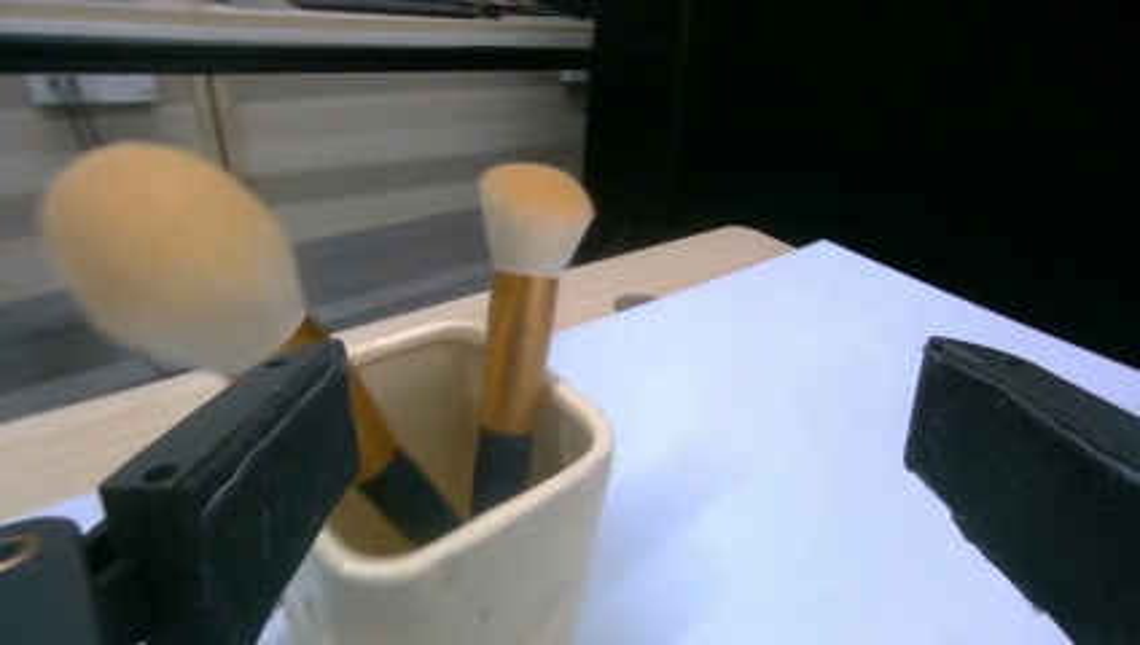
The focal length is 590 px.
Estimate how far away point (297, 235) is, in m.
1.352
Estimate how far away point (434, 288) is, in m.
1.725
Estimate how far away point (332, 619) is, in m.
0.128
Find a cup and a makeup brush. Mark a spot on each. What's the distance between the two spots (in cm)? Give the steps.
Cup: at (477, 587), depth ≈ 13.4 cm
Makeup brush: at (533, 197), depth ≈ 17.4 cm
Offset across the image ≈ 9.9 cm
Depth offset = 17.4 − 13.4 = 4.0 cm
Total distance = √(offset across the image² + depth offset²) = √(9.9² + 4.0²) = 10.7 cm
